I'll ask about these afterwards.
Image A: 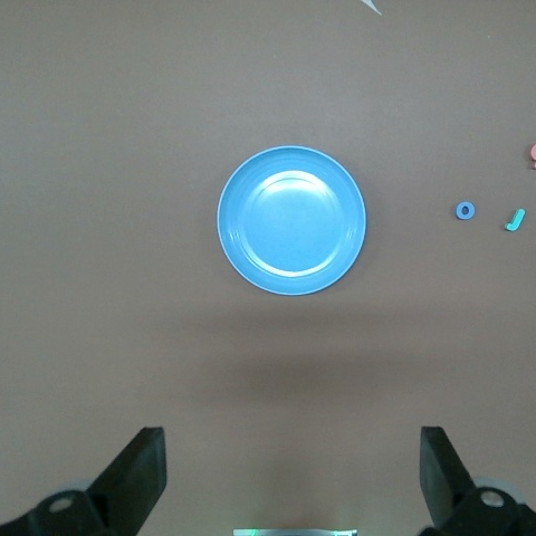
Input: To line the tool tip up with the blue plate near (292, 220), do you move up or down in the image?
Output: up
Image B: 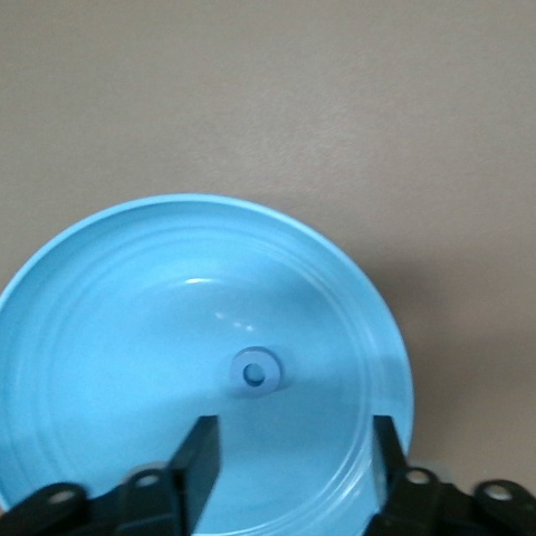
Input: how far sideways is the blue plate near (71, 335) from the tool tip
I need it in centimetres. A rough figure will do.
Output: 11 cm to the left
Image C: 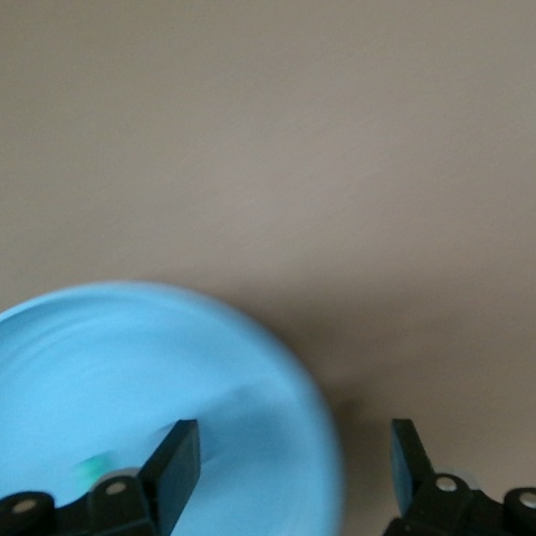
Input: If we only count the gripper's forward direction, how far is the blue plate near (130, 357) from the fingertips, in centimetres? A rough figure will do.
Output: roughly 5 cm
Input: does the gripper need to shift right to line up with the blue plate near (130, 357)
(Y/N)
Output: N
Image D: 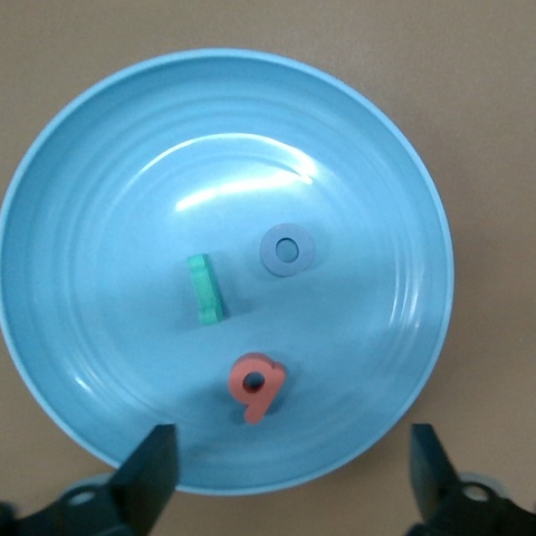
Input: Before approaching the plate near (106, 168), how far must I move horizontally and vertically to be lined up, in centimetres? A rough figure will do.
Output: 8 cm to the left and 11 cm up
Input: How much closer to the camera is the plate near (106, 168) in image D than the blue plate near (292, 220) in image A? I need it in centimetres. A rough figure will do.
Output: 40 cm
